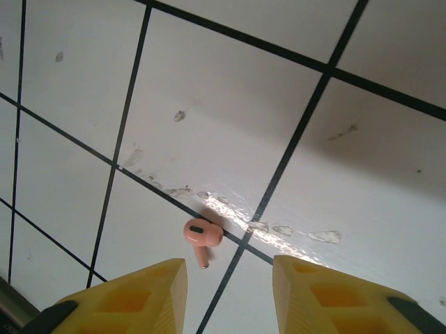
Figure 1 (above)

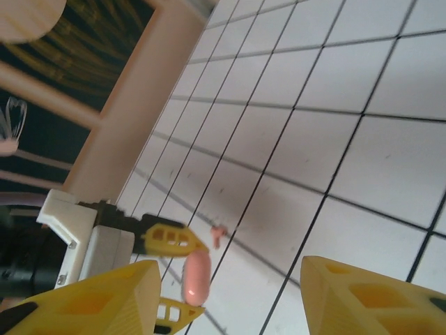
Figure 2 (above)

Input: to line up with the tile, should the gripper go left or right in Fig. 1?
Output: Left.
